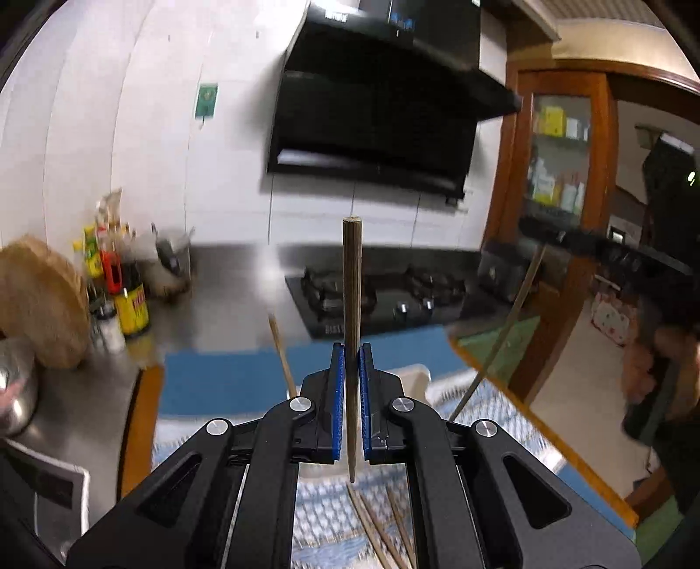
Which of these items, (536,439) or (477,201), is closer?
(536,439)

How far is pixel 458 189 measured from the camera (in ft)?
3.760

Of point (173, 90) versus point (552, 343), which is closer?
point (173, 90)

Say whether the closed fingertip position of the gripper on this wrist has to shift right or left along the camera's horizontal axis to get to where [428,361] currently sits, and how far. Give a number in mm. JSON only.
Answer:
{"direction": "right", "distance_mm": 175}

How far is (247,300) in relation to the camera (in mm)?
793

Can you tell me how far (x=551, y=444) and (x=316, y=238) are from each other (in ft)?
3.352

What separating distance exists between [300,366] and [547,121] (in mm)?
1588

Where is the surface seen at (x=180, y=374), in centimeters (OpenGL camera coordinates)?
(-33.7, -17.7, -42.5)

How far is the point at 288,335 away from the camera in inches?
26.24

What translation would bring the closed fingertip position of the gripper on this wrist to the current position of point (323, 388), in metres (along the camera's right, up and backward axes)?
(-0.010, -0.002, 0.042)

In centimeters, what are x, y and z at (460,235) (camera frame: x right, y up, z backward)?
(57.8, 25.4, -135.6)

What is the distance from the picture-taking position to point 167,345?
0.526 m

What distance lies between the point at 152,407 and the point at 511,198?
167.9 centimetres

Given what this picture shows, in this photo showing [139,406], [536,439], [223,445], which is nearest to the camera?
[223,445]

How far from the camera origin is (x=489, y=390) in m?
0.505

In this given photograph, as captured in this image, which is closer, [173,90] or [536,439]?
[536,439]

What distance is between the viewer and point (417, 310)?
35.40 inches

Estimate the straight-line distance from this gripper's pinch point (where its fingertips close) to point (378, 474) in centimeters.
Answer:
31.6

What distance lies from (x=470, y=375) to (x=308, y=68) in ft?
3.380

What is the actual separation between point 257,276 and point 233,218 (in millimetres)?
235

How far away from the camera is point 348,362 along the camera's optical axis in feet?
0.363

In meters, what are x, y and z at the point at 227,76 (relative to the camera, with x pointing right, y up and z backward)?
(-0.441, 0.721, -0.660)

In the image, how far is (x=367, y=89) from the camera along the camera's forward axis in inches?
31.17

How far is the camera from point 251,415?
39.4cm

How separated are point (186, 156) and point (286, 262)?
56.5cm

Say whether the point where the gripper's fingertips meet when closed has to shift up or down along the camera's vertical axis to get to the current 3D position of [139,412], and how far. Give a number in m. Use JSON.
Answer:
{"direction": "down", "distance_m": 0.197}

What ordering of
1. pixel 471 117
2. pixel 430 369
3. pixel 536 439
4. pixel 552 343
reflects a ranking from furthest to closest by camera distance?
pixel 552 343 → pixel 471 117 → pixel 430 369 → pixel 536 439
